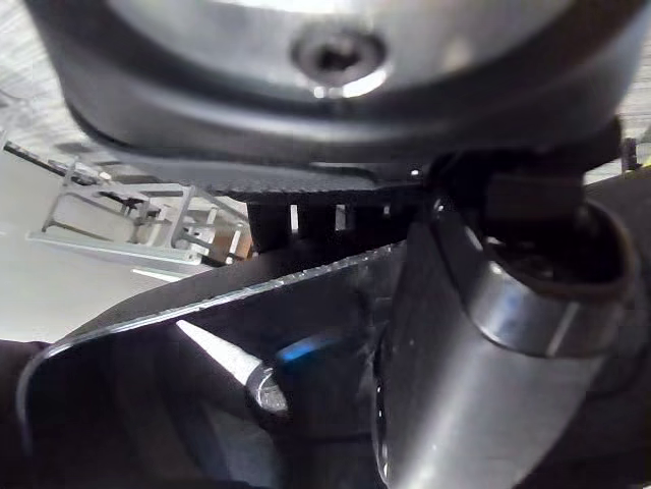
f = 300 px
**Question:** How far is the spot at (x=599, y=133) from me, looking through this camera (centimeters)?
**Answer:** ~4.8 cm

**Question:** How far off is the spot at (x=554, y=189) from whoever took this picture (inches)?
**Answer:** ~1.8 in

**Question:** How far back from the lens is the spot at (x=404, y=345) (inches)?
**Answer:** ~2.5 in

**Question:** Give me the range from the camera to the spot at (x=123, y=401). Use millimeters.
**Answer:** ~128 mm

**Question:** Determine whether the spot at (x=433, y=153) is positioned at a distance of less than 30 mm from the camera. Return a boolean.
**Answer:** False

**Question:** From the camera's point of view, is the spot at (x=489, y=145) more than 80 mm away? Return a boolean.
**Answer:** False

